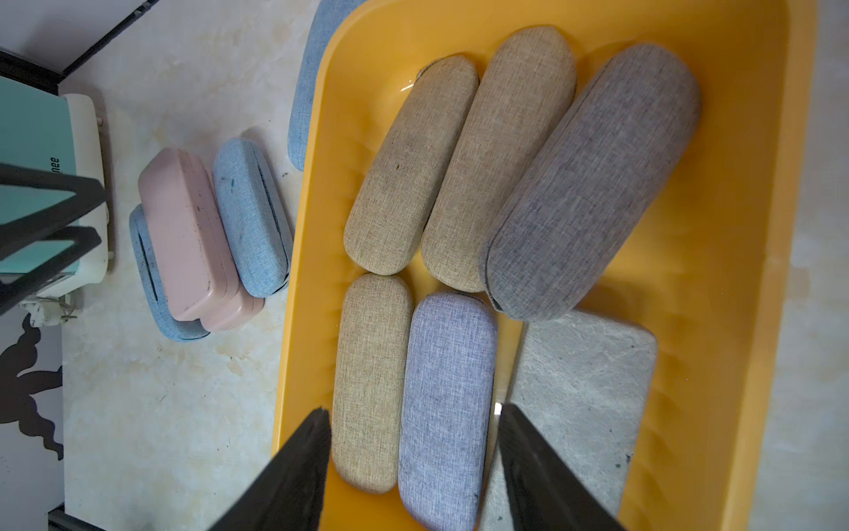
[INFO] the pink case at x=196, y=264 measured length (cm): 17
